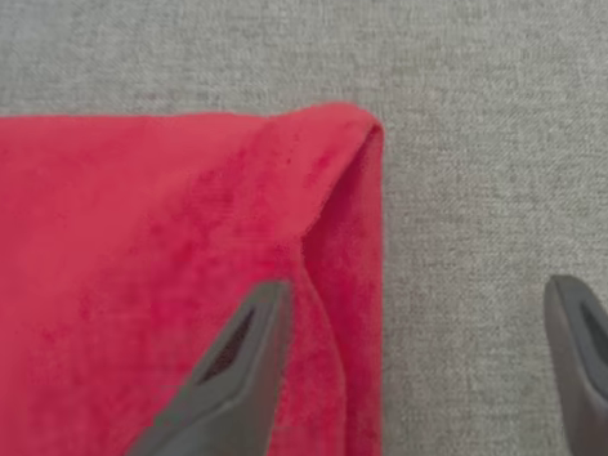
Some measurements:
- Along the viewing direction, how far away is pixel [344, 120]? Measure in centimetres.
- 14.3 cm.
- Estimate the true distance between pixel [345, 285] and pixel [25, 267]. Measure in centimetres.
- 6.4 cm.
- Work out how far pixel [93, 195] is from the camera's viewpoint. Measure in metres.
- 0.146 m.
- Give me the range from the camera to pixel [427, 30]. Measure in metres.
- 0.156 m.
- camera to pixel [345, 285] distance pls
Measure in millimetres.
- 131 mm.
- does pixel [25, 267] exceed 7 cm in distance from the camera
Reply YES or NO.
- YES.
